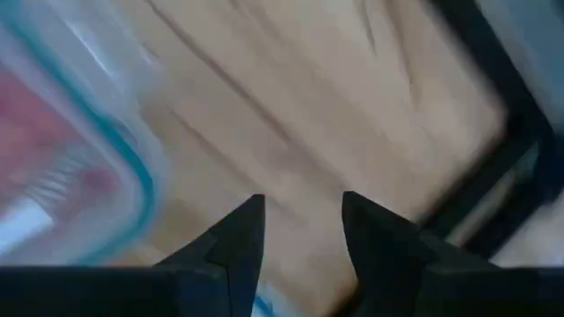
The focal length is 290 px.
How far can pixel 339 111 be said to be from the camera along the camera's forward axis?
0.689ft

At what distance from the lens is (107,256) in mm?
202

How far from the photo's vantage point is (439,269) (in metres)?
0.056

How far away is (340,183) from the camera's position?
223mm

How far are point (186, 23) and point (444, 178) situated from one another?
8.90 inches

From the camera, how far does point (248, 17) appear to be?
18.3 centimetres

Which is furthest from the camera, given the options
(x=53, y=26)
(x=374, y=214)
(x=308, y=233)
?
(x=308, y=233)

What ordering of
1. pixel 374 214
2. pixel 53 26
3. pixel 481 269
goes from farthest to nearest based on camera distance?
pixel 53 26, pixel 374 214, pixel 481 269

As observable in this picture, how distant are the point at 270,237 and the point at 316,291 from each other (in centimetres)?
6.7

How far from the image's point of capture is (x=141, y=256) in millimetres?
207

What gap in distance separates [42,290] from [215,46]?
0.173 metres

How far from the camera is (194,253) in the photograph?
0.063 m

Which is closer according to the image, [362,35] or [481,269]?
[481,269]

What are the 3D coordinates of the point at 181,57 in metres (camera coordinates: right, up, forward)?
(-0.063, 0.063, 0.181)

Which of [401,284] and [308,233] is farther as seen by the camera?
[308,233]

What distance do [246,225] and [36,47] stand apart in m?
0.177

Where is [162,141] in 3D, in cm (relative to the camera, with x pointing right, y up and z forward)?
(-7.9, 1.1, 19.1)

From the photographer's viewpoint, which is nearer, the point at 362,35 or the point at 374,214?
the point at 374,214

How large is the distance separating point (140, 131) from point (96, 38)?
0.193 feet

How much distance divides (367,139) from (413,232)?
154 mm

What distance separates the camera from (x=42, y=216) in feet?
0.616

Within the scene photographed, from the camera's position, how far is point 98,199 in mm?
192

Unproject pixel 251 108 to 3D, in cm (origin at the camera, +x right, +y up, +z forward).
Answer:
(-2.1, 3.4, 19.7)
